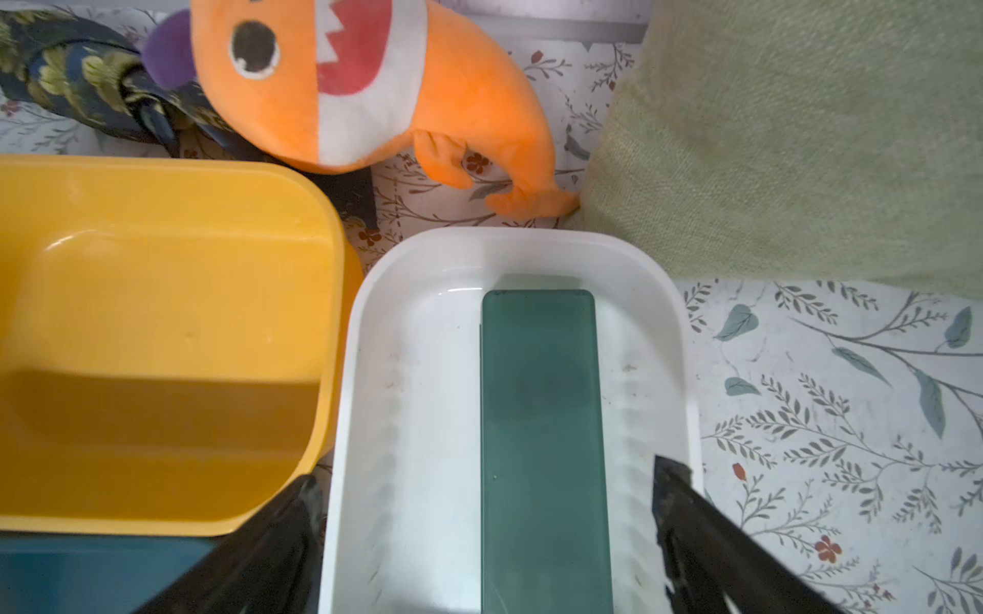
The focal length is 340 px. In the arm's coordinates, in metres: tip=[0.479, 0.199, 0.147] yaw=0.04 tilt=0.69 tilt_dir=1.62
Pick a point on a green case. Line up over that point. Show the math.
Green case: at (544, 493)
Where the gripper would land: (490, 444)
Gap right in the picture ≈ 0.028 m
Gap up in the picture ≈ -0.022 m
Picture right, in the arm's axes = (cos(yaw), sin(yaw)) = (cos(0.04), sin(0.04)) = (0.999, 0.040)
Picture up, in the arm's axes = (-sin(yaw), cos(yaw)) = (-0.040, 0.999)
Move = gap right × picture right + gap up × picture up = 0.028 × (0.999, 0.040) + (-0.022) × (-0.040, 0.999) = (0.029, -0.021) m
New position = tip + move = (0.479, 0.199) + (0.029, -0.021) = (0.508, 0.178) m
Distance to move = √(0.029² + (-0.021)²) = 0.036 m
Lined up before moving (within 0.02 m)? 0.036 ≥ 0.02, so no
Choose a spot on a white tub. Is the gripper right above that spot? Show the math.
White tub: at (404, 508)
Where the gripper would land: (490, 444)
Gap right in the picture ≈ -0.052 m
Gap up in the picture ≈ -0.039 m
Picture right, in the arm's axes = (cos(yaw), sin(yaw)) = (cos(0.04), sin(0.04)) = (0.999, 0.040)
Picture up, in the arm's axes = (-sin(yaw), cos(yaw)) = (-0.040, 0.999)
Move = gap right × picture right + gap up × picture up = -0.052 × (0.999, 0.040) + (-0.039) × (-0.040, 0.999) = (-0.050, -0.041) m
New position = tip + move = (0.479, 0.199) + (-0.050, -0.041) = (0.429, 0.158) m
Distance to move = √((-0.050)² + (-0.041)²) = 0.065 m
Lined up (within 0.02 m)? 0.065 ≥ 0.02, so no
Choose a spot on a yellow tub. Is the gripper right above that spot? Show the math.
Yellow tub: at (182, 271)
Where the gripper would land: (490, 444)
Gap right in the picture ≈ -0.210 m
Gap up in the picture ≈ 0.097 m
Picture right, in the arm's axes = (cos(yaw), sin(yaw)) = (cos(0.04), sin(0.04)) = (0.999, 0.040)
Picture up, in the arm's axes = (-sin(yaw), cos(yaw)) = (-0.040, 0.999)
Move = gap right × picture right + gap up × picture up = -0.210 × (0.999, 0.040) + 0.097 × (-0.040, 0.999) = (-0.214, 0.089) m
New position = tip + move = (0.479, 0.199) + (-0.214, 0.089) = (0.265, 0.288) m
Distance to move = √((-0.214)² + 0.089²) = 0.232 m
Lined up (within 0.02 m)? 0.232 ≥ 0.02, so no
